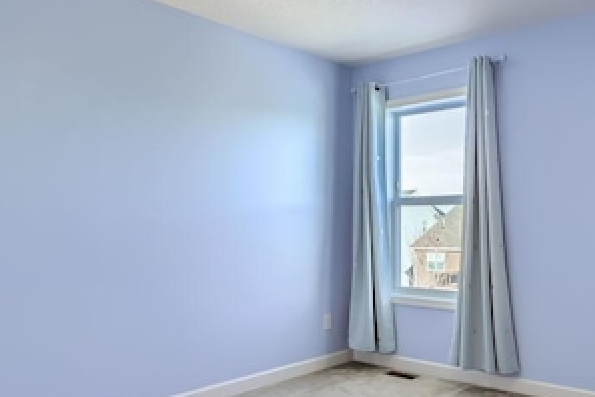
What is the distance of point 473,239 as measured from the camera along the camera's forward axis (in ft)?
11.4

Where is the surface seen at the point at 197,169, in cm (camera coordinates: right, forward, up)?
(-58, 352, 18)

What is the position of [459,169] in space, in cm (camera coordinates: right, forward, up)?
(124, 386, 22)

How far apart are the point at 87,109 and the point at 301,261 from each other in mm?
1787

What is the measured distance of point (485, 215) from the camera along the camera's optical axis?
3431mm

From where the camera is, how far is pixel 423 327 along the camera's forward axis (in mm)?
3888

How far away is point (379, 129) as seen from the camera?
4.20 m

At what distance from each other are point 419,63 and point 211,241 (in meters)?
2.01

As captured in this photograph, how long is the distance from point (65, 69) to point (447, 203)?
257 cm

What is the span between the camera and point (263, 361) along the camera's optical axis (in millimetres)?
3782

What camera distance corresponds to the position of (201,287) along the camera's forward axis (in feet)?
11.5

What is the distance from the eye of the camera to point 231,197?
3689mm

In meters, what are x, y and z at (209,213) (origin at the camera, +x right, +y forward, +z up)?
(-0.52, 3.57, -0.10)

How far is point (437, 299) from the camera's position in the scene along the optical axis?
12.6 ft

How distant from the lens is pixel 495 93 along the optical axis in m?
3.49

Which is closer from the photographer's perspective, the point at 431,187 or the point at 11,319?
the point at 11,319

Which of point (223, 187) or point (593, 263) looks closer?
point (593, 263)

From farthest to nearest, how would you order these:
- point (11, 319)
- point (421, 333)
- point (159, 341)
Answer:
point (421, 333) → point (159, 341) → point (11, 319)

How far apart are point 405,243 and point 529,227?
1121 mm

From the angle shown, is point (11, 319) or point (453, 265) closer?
point (11, 319)

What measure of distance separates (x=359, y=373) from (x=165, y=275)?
161 centimetres

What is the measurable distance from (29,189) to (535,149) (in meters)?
2.88

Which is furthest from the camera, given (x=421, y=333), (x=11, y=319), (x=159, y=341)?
(x=421, y=333)
